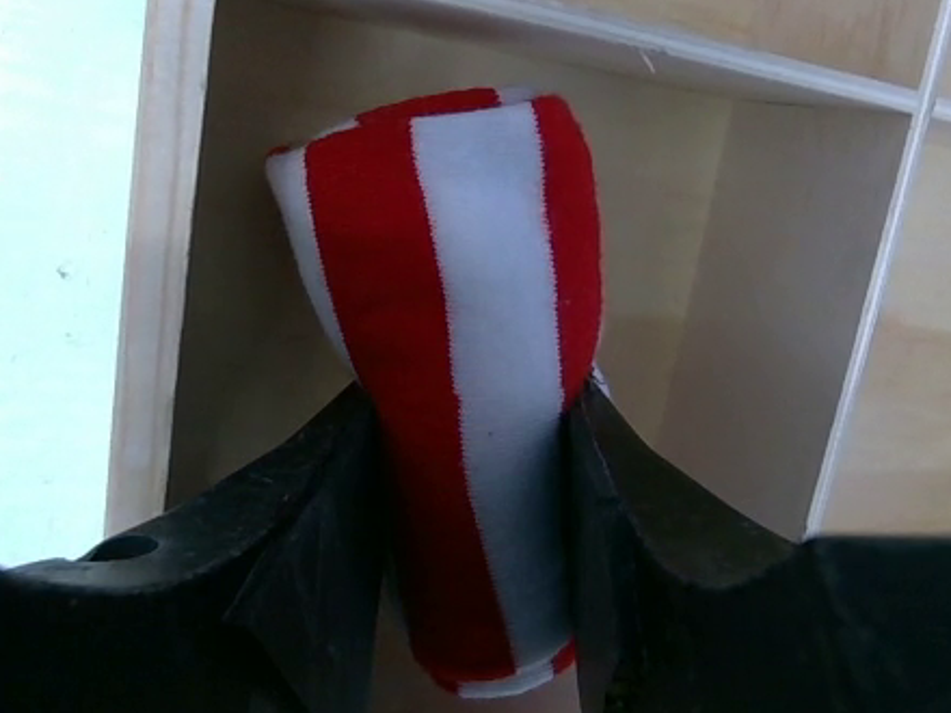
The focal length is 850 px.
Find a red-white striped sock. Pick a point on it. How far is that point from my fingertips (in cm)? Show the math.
Where the fingertips would meet: at (475, 386), depth ≈ 14.9 cm
Red-white striped sock: at (441, 214), depth ≈ 10.7 cm
Forward = object depth - fingertip depth = 10.7 - 14.9 = -4.2 cm
Right of the fingertips ≈ -0.3 cm
Down from the fingertips ≈ -2.7 cm
Total distance = √(forward² + right² + down²) = √((-4.2)² + (-0.3)² + (-2.7)²) = 5.0 cm
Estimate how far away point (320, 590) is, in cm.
9.7
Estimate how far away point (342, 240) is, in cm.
10.9
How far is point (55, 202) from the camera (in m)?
0.132
